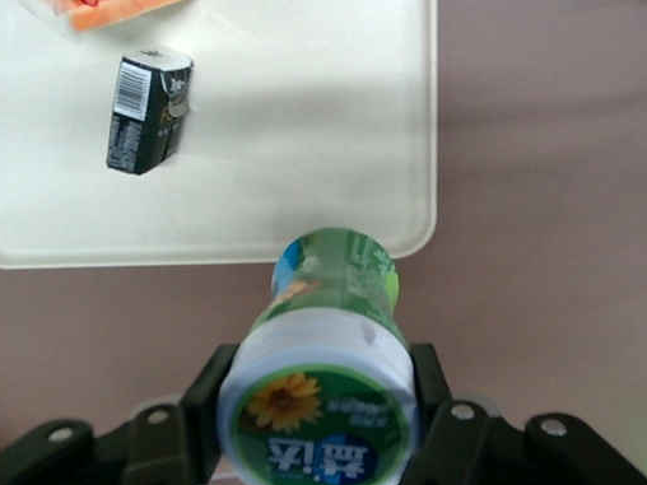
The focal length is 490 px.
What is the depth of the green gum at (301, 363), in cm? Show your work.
True span ≈ 4.5 cm
Edges: (233, 363), (412, 363)
Apparent span = 412 − 233 = 179 px
Depth = focal length × true span ÷ apparent span = 490 × 4.5 ÷ 179 = 12.3 cm
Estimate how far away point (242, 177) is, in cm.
37.2
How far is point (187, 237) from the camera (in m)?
0.39
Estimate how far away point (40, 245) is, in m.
0.40
